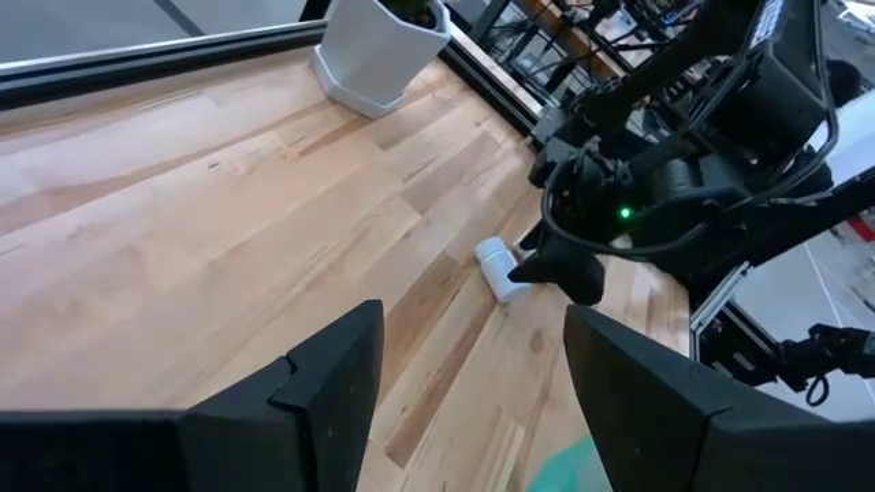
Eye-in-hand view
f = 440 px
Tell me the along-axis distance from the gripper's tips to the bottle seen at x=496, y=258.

38.0 centimeters

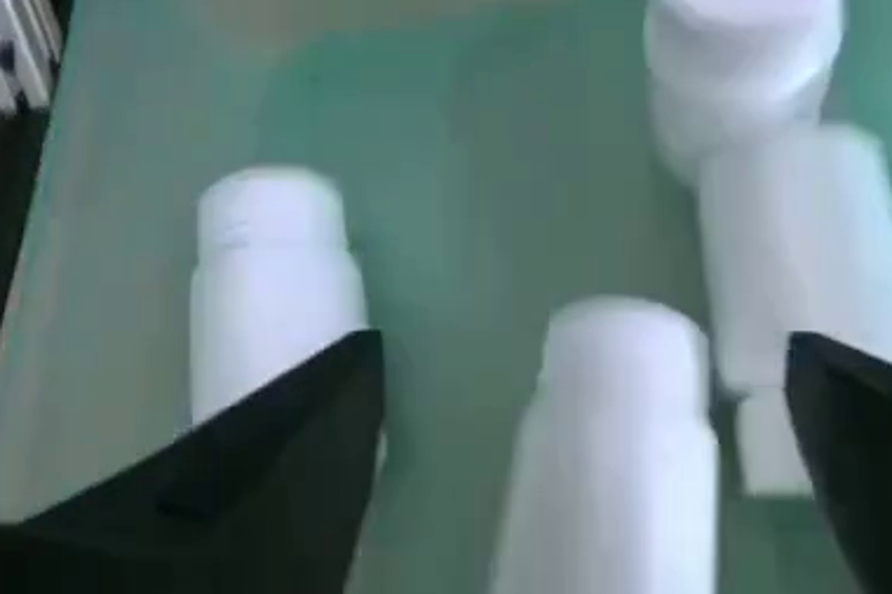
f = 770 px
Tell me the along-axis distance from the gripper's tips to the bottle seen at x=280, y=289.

6.3 centimeters

